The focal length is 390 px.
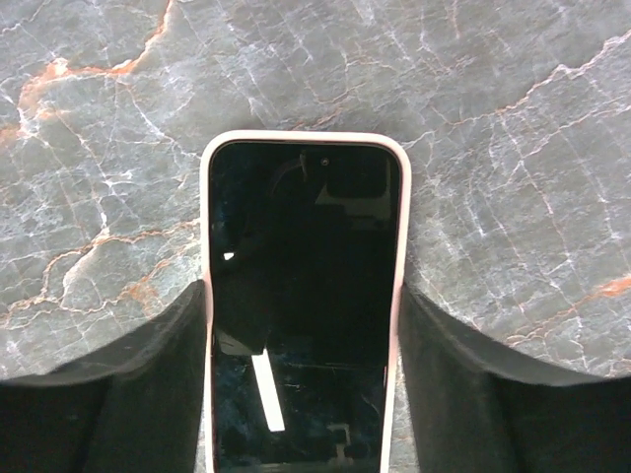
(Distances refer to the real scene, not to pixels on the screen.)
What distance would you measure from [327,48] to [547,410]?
0.13 metres

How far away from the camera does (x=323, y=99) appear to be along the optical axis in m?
0.14

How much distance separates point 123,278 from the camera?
0.524 ft

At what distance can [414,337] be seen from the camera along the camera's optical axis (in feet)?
0.33

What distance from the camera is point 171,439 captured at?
79 mm

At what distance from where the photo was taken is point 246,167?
0.474 feet

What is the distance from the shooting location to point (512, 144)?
14.4 centimetres

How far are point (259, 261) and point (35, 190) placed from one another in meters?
0.10

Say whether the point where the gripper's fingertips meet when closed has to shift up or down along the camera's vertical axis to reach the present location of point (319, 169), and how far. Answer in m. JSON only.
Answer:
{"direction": "up", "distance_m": 0.046}

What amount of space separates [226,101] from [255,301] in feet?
0.26

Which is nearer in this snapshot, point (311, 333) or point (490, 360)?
point (490, 360)

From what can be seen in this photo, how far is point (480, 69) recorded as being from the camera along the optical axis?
5.50 inches

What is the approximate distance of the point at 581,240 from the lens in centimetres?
14.8

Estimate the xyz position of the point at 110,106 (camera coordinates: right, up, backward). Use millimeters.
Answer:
(-79, 51, -148)

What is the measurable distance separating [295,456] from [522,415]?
13.7cm

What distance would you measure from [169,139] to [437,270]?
0.12m

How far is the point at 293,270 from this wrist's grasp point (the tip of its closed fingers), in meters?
0.01

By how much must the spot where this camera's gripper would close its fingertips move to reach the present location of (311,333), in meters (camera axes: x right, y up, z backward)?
(0.001, -0.018, -0.006)

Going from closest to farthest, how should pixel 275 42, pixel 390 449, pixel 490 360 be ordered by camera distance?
pixel 490 360 → pixel 275 42 → pixel 390 449

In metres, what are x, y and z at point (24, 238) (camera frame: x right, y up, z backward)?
(-0.121, -0.001, -0.159)

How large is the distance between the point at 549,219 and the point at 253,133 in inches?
4.64

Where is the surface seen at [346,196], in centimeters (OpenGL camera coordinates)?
(1.2, 1.5, -14.5)

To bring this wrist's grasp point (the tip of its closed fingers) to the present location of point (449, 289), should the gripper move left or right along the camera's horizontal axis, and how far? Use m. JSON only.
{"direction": "right", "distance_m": 0.056}

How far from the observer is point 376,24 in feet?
0.46

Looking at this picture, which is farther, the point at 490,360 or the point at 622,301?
the point at 622,301

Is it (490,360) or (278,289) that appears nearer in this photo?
(490,360)

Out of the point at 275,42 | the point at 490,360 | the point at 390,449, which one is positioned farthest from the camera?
the point at 390,449
